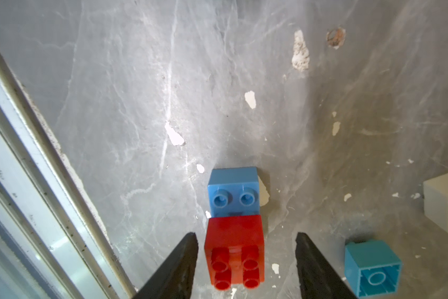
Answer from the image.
Distance of the light blue brick seen at (232, 193) from the lens? Tell me briefly.

Somewhere near 4.4 inches.

Give me the width of the red brick seen at (235, 245), please. Tell me briefly.

Around 1.3 inches, I'd say.

Identify whichever of the red brick seen at (235, 245) and the teal brick seen at (374, 267) lies farther from the camera. Tell me briefly.

The teal brick is further away.

Range to the table seen at (107, 92)? Tell me briefly.

It's roughly 4.2 inches from the lens.

How far do you reckon the red brick seen at (235, 245) is from the light blue brick seen at (232, 193)? Tell me briefly.

roughly 1.0 inches

